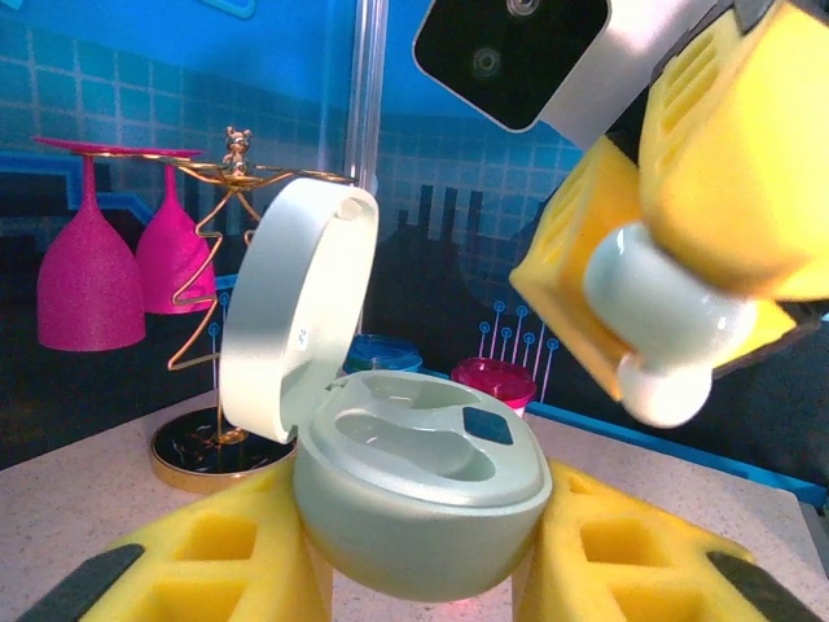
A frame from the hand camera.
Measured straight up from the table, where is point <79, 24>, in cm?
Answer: 41.3cm
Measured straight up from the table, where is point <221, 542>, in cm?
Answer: 25.5cm
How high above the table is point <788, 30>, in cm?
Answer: 32.9cm
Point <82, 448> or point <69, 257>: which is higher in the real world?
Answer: point <69, 257>
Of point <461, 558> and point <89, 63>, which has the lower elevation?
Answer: point <461, 558>
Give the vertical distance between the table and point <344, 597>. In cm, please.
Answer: 0.0cm
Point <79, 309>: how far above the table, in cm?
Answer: 17.6cm
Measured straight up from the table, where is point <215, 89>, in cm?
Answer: 38.7cm
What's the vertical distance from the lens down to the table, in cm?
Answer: 30.6cm
